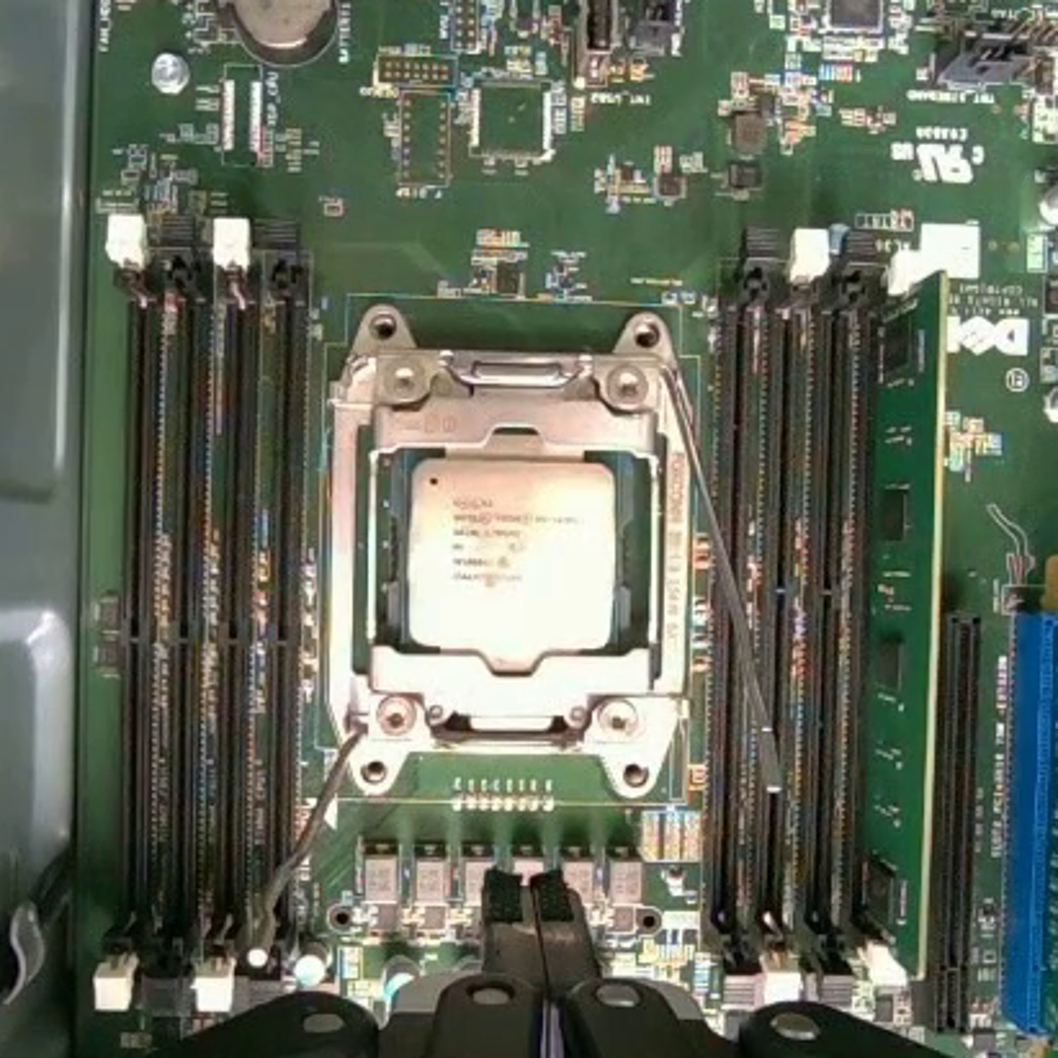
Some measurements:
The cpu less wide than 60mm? Yes
